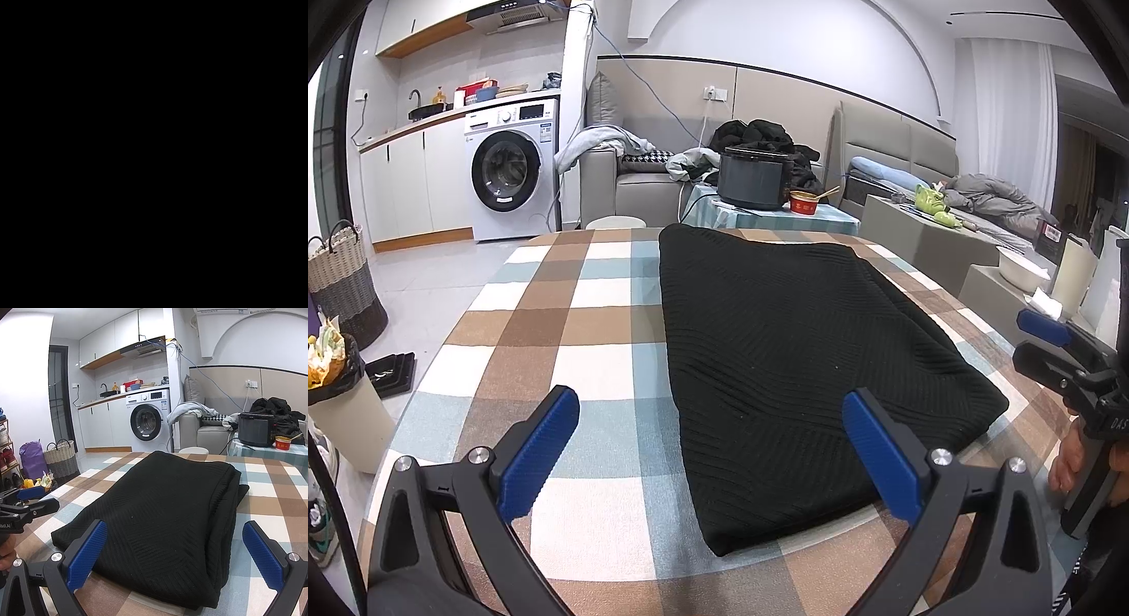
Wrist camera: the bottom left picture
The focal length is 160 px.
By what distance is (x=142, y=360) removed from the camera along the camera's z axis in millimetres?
2921

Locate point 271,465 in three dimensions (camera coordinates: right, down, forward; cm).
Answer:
(38.9, 0.4, 44.3)

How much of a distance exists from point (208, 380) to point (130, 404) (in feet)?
4.535

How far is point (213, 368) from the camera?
2.394 meters

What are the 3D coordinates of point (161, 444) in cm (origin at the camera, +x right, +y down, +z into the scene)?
(10.7, -25.5, 242.1)

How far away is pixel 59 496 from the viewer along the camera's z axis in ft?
1.288

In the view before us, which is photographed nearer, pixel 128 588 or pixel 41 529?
pixel 128 588

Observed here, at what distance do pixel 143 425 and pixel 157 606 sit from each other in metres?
2.490

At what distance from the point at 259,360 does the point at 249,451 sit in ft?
7.542

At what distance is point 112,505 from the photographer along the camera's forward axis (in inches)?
10.85

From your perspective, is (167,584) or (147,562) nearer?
(167,584)

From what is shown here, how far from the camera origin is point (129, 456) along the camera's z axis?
0.646 metres

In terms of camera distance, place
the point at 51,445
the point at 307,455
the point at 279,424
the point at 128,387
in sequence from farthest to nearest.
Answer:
the point at 128,387 > the point at 51,445 > the point at 279,424 > the point at 307,455

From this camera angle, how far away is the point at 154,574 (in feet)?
0.444

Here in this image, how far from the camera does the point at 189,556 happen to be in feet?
0.488

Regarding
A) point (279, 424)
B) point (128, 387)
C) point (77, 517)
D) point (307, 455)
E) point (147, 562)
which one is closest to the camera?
point (147, 562)

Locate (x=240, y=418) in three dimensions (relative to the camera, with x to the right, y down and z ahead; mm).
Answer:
(633, -342, 1067)

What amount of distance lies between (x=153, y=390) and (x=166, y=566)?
2.373m

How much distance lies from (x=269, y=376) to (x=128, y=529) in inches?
123.21

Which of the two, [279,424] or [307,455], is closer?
[307,455]

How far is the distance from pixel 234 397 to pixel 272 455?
1908 millimetres

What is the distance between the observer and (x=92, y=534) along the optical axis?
3.45 inches

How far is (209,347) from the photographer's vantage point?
86.63 inches
